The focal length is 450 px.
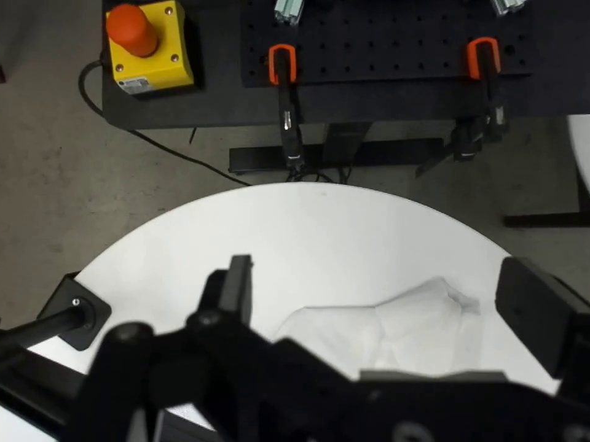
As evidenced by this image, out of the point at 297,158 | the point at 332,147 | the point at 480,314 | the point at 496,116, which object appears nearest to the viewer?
the point at 496,116

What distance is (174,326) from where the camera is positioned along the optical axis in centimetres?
64.8

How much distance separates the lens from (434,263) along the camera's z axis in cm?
62.7

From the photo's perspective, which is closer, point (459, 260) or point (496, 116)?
point (496, 116)

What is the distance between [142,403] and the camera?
89 millimetres

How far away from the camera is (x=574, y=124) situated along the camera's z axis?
88.9 cm

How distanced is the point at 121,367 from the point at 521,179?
1426 mm

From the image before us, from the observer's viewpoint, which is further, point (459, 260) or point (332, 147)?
point (332, 147)

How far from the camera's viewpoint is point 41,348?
64.5cm

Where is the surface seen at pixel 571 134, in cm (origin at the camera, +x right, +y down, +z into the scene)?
(54.5, -17.0, 89.8)

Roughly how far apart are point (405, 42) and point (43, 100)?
128.0 centimetres

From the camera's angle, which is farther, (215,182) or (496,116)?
(215,182)

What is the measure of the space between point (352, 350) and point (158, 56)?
0.424 meters

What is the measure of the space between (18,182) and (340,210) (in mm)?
1175

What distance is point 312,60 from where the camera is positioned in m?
0.476

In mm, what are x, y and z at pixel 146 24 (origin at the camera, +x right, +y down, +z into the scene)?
(-136, -180, 411)

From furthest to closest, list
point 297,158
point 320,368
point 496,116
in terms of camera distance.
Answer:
point 297,158
point 496,116
point 320,368

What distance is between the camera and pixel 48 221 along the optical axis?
136.3 cm

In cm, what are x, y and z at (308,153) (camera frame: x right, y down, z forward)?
(3.7, -19.3, 129.1)

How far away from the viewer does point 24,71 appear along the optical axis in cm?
138.1

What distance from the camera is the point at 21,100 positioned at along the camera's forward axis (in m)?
1.378

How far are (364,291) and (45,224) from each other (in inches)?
44.50

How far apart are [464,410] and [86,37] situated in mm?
1574
